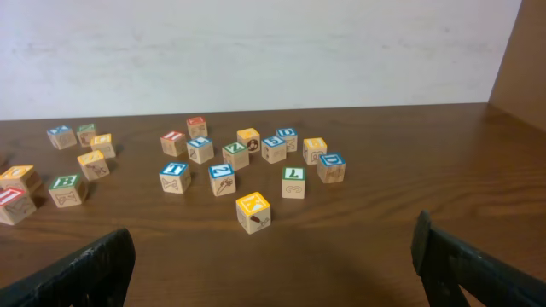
Would shifting the block seen at 252,205 to the right, in the camera's view, reduce its clearance from the umbrella-marked cube seen at 18,207?
A) no
B) yes
Answer:
A
After rotating the frame by 180°, which direction from the block seen at 252,205, right or left, would you look to find the umbrella-marked cube seen at 18,207?
A) right
B) left
Answer:
A
